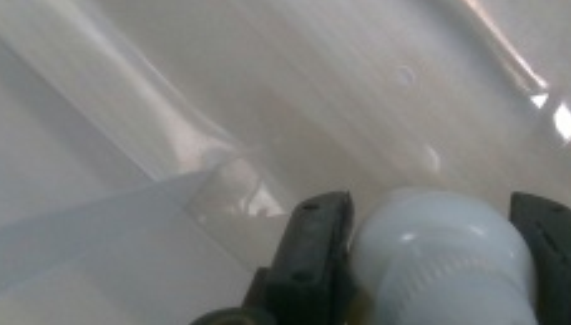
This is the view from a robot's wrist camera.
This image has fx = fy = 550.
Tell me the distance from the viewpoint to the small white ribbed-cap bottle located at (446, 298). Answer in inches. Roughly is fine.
Depth: 3 inches.
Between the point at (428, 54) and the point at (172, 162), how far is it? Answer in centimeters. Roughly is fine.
approx 8 centimeters
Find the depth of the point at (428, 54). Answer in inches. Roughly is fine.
Approximately 6 inches.
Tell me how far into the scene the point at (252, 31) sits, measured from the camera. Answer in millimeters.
It's 151 millimeters away.
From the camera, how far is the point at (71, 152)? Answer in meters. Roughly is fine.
Around 0.16 meters.
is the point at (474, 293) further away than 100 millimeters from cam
no
